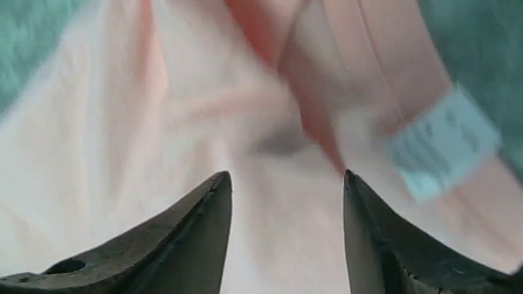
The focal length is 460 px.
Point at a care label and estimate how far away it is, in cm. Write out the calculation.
Pixel: (445, 145)
Endpoints: (404, 177), (483, 113)
Size in pixels = √((483 - 404)² + (177 - 113)²) = 102 px
Physical size ≈ 3.6 cm
Distance from the camera = focal length × physical size / size in pixels = 460 × 3.6 / 102 = 16.2 cm
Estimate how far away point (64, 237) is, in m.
0.257
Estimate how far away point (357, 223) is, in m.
0.109
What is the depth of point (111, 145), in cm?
20.7
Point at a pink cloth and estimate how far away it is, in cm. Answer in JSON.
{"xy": [252, 41], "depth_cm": 15.7}
